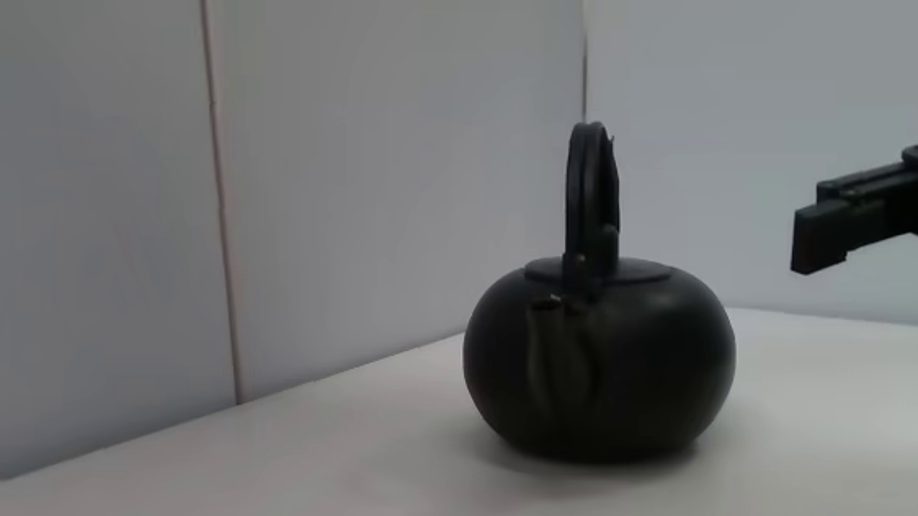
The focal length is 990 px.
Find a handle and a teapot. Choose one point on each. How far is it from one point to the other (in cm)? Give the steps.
Handle: at (593, 183), depth ≈ 45.7 cm
Teapot: at (600, 355), depth ≈ 44.0 cm
Difference in the image plane ≈ 8.0 cm
Depth difference = 45.7 - 44.0 = 1.7 cm
Distance = √(difference in the image plane² + depth difference²) = √(8.0² + 1.7²) = 8.2 cm
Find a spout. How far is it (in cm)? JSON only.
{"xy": [561, 368], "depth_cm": 42.7}
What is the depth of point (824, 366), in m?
0.657
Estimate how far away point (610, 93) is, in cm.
85.0
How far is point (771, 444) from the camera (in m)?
0.506
